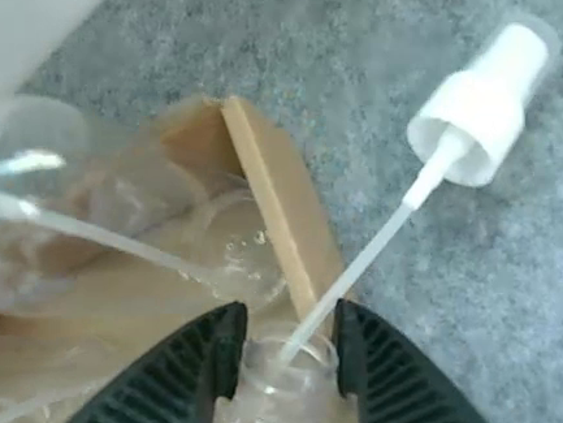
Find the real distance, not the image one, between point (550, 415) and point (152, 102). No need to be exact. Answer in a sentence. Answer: The Euclidean distance from point (550, 415) to point (152, 102) measures 0.17 meters.
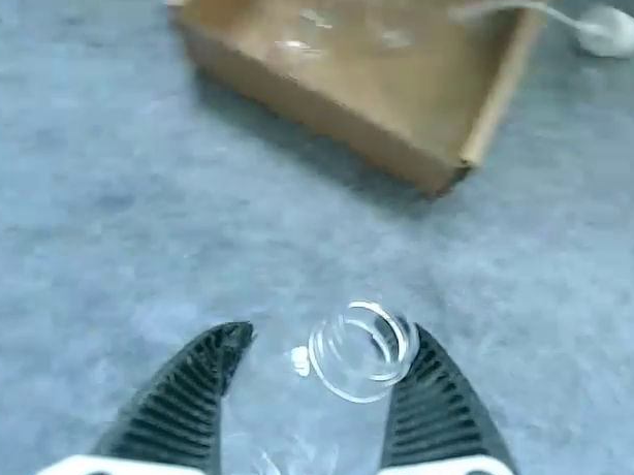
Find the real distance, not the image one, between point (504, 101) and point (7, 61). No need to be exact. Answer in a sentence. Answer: The Euclidean distance from point (504, 101) to point (7, 61) measures 0.25 meters.
